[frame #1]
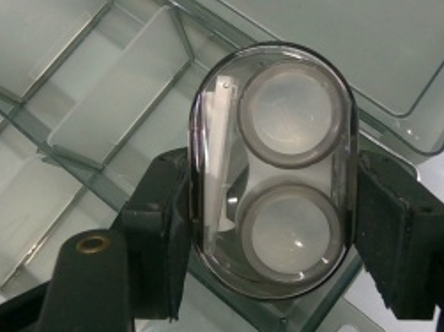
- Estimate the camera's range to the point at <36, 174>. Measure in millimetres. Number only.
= 129
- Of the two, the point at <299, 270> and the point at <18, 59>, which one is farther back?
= point at <18, 59>
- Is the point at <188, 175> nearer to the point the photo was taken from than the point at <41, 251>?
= Yes
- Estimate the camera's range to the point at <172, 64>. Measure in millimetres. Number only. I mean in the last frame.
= 155
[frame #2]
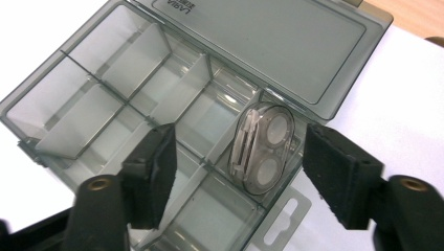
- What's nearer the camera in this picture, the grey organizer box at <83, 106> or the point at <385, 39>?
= grey organizer box at <83, 106>
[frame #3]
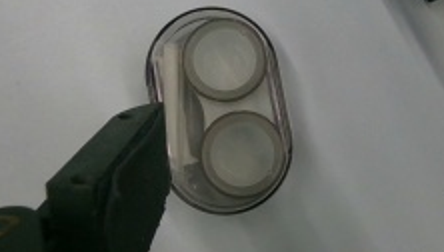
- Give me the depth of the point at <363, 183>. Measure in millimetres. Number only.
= 147
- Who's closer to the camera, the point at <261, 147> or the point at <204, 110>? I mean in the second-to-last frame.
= point at <261, 147>
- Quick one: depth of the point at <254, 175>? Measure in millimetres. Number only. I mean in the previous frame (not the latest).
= 146
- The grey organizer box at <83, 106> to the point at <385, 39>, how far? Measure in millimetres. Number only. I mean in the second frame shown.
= 260
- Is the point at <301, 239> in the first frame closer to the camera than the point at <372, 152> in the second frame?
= Yes
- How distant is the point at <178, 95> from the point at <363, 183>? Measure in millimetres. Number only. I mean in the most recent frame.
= 69
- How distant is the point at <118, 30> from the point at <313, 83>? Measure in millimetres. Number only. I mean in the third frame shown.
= 69
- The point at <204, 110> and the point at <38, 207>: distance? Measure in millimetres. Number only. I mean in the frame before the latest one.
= 155
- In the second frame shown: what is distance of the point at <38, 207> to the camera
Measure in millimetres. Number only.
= 181
